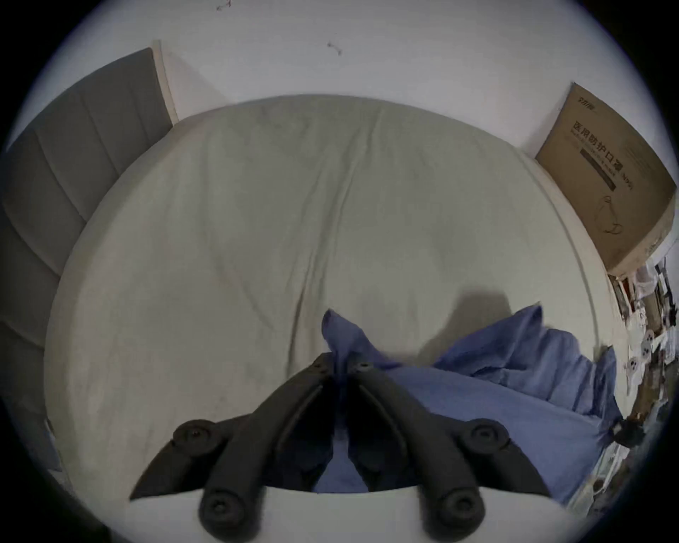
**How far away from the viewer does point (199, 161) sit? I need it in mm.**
255 mm

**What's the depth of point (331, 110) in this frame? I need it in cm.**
37.2 cm

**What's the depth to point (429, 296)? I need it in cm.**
16.1 cm

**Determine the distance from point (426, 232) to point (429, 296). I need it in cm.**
7.3 cm

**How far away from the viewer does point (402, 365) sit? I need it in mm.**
133 mm

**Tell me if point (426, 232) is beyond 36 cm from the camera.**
no

